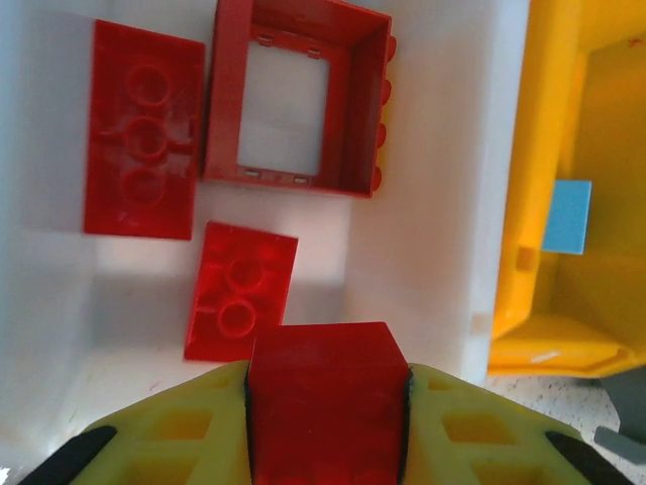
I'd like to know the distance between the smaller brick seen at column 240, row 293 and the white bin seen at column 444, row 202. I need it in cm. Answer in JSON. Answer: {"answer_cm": 7.3}
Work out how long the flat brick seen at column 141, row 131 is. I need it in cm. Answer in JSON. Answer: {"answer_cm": 6.3}
